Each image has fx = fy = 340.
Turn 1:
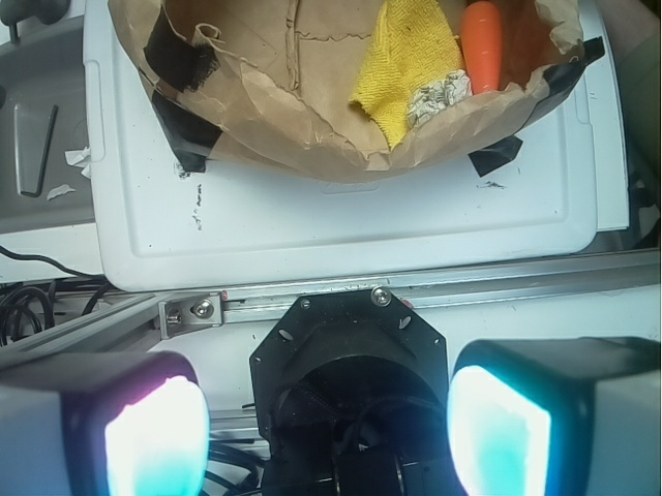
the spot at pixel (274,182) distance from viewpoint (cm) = 29.4
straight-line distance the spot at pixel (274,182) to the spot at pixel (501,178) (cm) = 19.7
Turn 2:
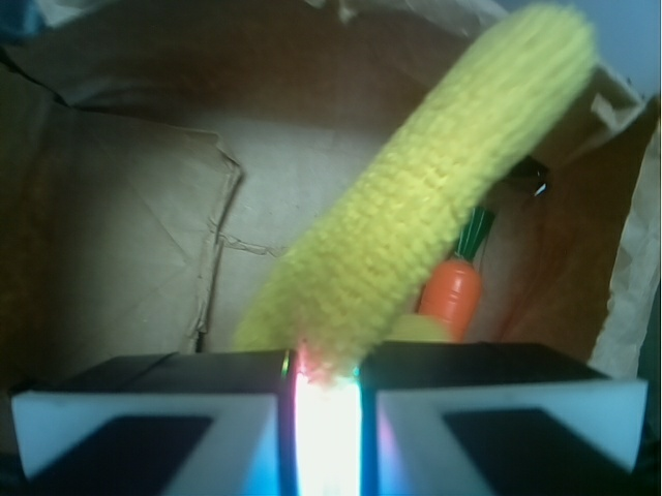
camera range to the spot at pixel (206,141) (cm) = 18.9
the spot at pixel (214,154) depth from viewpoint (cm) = 18.9
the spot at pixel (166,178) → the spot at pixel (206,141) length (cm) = 3.1
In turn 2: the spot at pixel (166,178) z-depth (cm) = 18.7
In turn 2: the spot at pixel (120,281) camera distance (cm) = 18.3
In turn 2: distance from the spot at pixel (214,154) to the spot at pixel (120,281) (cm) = 8.7
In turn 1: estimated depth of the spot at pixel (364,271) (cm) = 29.2
